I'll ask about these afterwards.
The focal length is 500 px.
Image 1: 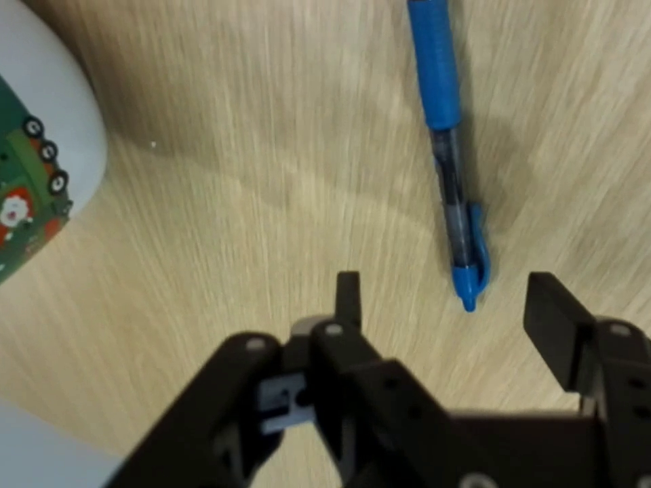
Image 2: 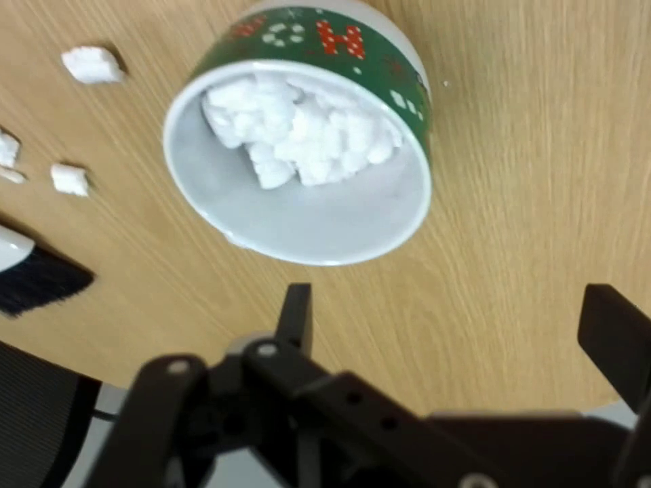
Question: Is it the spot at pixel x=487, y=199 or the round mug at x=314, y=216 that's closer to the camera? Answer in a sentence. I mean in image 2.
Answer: When the spot at pixel x=487, y=199 and the round mug at x=314, y=216 are compared by distance to the camera, the closer is the round mug at x=314, y=216.

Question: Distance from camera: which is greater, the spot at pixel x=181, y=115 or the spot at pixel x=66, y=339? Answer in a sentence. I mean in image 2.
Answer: For the spot at pixel x=181, y=115 versus the spot at pixel x=66, y=339, the deeper object is the spot at pixel x=66, y=339.

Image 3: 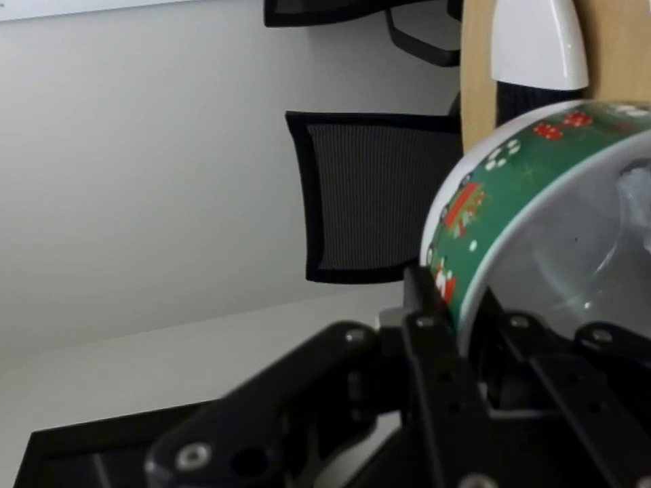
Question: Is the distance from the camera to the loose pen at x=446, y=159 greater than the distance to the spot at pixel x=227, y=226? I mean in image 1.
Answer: No

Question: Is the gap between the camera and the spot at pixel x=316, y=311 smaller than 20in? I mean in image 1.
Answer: Yes

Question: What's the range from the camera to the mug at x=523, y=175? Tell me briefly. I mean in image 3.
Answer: The mug at x=523, y=175 lies at roughly 5.0in from the camera.

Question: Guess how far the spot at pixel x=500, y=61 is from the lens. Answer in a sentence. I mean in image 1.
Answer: The range from the camera to the spot at pixel x=500, y=61 is 5.7in.

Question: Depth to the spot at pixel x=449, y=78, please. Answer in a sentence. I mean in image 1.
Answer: The photo places the spot at pixel x=449, y=78 at a depth of 5.7in.

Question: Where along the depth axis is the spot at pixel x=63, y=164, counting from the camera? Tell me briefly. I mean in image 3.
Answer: The spot at pixel x=63, y=164 sits 57.8in from the camera.

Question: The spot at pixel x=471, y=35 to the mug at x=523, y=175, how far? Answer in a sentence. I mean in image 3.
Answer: From the spot at pixel x=471, y=35 to the mug at x=523, y=175 it is 20.4in.

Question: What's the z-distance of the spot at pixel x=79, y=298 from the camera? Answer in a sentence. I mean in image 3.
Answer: The camera sees the spot at pixel x=79, y=298 at a depth of 68.5in.

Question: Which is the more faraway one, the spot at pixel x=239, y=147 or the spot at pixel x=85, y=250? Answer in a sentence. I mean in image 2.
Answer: Of the spot at pixel x=239, y=147 and the spot at pixel x=85, y=250, the one farther from the camera is the spot at pixel x=85, y=250.

